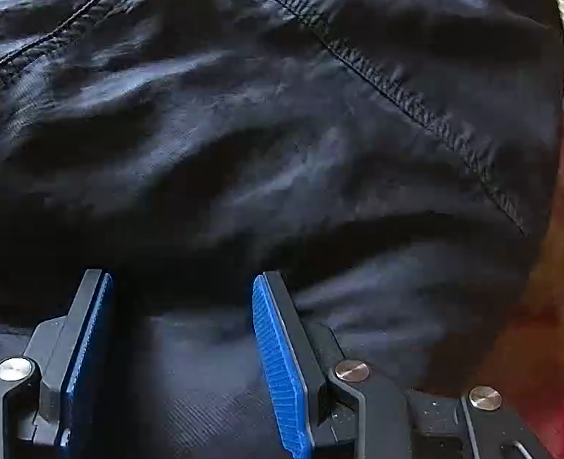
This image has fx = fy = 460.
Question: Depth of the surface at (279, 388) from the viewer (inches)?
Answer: Measured from the camera, the surface at (279, 388) is 3.5 inches away.

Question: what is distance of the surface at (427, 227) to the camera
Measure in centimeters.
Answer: The distance from the camera to the surface at (427, 227) is 12.6 centimeters.

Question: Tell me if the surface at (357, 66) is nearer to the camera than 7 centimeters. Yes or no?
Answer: No

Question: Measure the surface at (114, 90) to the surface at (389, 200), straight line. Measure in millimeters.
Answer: The surface at (389, 200) lies at a distance from the surface at (114, 90) of about 84 millimeters.

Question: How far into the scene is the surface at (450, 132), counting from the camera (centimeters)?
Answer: From the viewpoint of this photo, the surface at (450, 132) is 13.5 centimeters away.

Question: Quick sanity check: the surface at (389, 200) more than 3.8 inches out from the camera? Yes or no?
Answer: Yes

